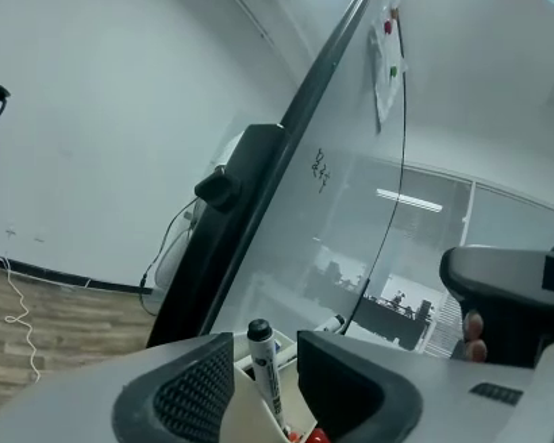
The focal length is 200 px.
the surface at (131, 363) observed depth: 0.06 m.
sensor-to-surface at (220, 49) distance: 1.83 m.
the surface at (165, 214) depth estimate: 1.95 m.
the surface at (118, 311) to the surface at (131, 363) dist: 2.24 m.
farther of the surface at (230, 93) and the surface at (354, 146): The surface at (230, 93).
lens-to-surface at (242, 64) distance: 2.09 m.
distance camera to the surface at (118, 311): 1.55 m.
